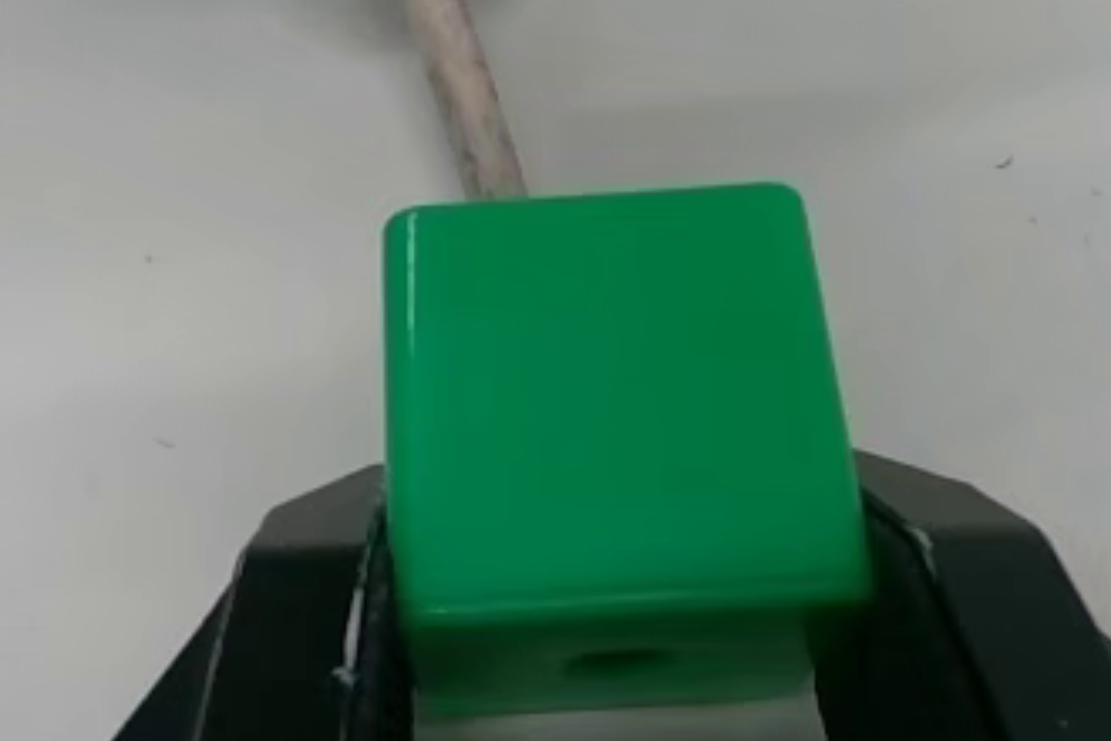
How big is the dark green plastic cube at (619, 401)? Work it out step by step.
True size ≈ 3.5 cm
Endpoints: (606, 197), (639, 704)
Size in pixels = √((639 - 606)² + (704 - 197)²) = 508 px
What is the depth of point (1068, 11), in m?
0.129
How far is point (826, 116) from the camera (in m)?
0.123
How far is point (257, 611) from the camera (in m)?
0.071
